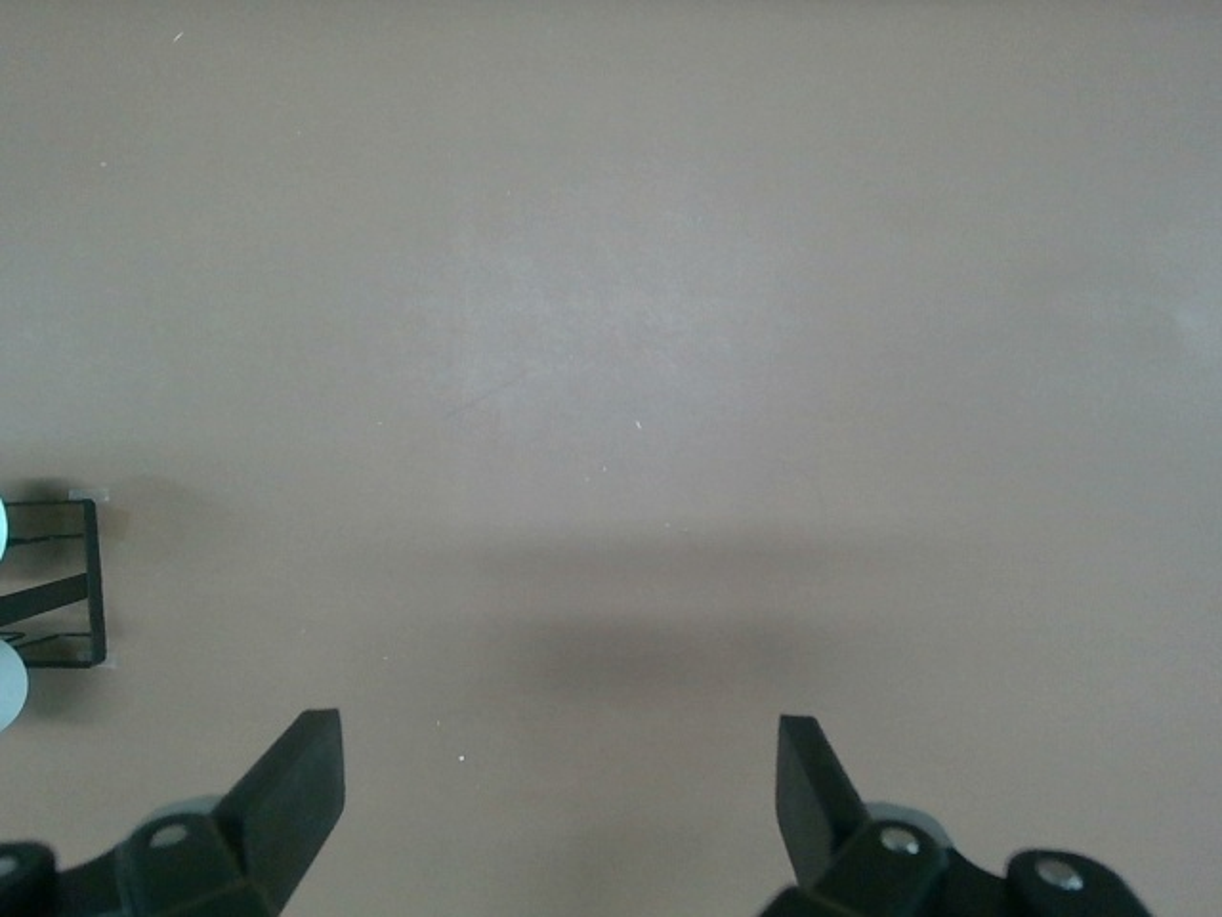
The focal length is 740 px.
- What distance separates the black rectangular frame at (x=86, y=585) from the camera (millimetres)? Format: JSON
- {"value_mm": 568}
